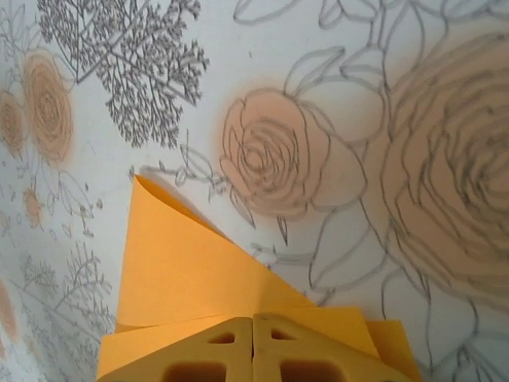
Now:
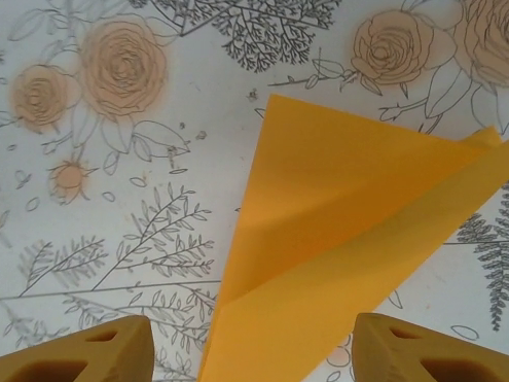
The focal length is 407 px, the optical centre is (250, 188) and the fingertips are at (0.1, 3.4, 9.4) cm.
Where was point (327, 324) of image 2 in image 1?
out of view
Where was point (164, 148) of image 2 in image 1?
[78, 206]
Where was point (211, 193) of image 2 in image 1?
[110, 268]
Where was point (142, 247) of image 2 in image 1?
[75, 293]
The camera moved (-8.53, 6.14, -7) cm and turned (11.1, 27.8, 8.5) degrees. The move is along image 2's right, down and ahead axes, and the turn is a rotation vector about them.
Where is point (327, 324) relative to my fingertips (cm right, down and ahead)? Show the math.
In image 1: out of view, so can't triangulate
Depth by eye ≈ 14.8 cm
Right of the camera = (x − centre x) × depth / focal length = (327 − 250) × 14.8 / 407 = 2.8 cm
Down from the camera = (y − centre y) × depth / focal length = (324 − 188) × 14.8 / 407 = 4.9 cm
From the fingertips = (right, down, depth) − fingertips = (2.8, 4.9, 14.8) − (0.1, 3.4, 9.4) = (2.7, 1.5, 5.4) cm
Between the fingers? no
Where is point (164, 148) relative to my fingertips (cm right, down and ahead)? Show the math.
In image 1: (78, 206)
Lens distortion: small
Corrected for the turn = (78, 206) rotated by (-11.1, -27.8, -8.5) degrees = (-249, 375)
Parallax in x = -249 − 164 = -413 px
Pixels from centre = -249 − 250 = -499 px
Depth = (focal length × move right − pixels from centre × move ahead) / parallax = (407 × (-8.53) − (-499) × (-7)) / (-413) = (-3471.71 − 3493) / (-413) = -6964.71 / (-413) = 16.9 cm
Right of the camera = (x − centre x) × depth / focal length = (164 − 250) × 16.9 / 407 = -3.6 cm
Down from the camera = (y − centre y) × depth / focal length = (148 − 188) × 16.9 / 407 = -1.7 cm
From the fingertips = (right, down, depth) − fingertips = (-3.6, -1.7, 16.9) − (0.1, 3.4, 9.4) = (-3.7, -5.1, 7.5) cm
Between the fingers? no
